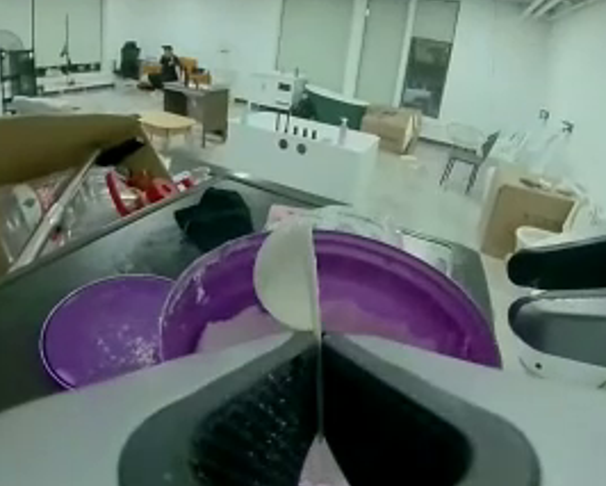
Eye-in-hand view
In the actual world, the white plastic scoop at pixel <285, 277> is how far from pixel <456, 398>?
=> about 78 mm
i need the depth for the white plastic scoop at pixel <285, 277>
=> about 136 mm
How do pixel <486, 163> and pixel <14, 286> compare, which is closer to the camera?
=> pixel <14, 286>
Which one is farther, camera-wise: pixel <456, 398> or pixel <121, 204>?
=> pixel <121, 204>
Could you estimate how far pixel <572, 245> is from the camera?
=> about 174 mm
Length of the straight line joining pixel <572, 245> and pixel <486, 163>?
=> about 4335 mm
Pixel <165, 249> — depth?
=> about 461 mm
